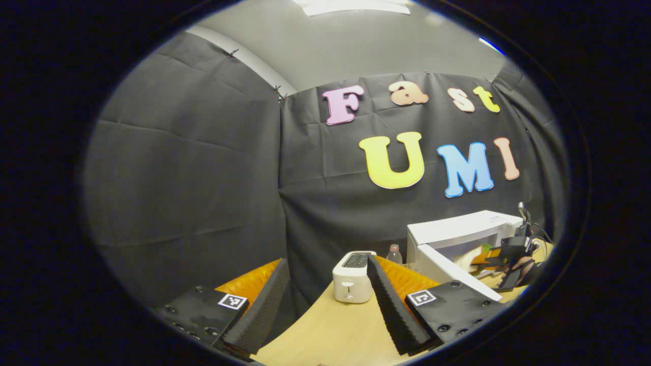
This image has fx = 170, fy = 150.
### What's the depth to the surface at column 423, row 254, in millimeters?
344 millimeters.

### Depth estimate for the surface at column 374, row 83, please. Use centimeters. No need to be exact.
93 centimeters.

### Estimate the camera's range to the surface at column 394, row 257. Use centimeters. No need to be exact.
51 centimeters.

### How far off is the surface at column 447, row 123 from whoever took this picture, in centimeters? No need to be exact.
71 centimeters.

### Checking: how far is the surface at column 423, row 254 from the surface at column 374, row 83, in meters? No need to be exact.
1.22 meters.

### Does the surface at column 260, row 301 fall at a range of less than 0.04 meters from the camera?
No.

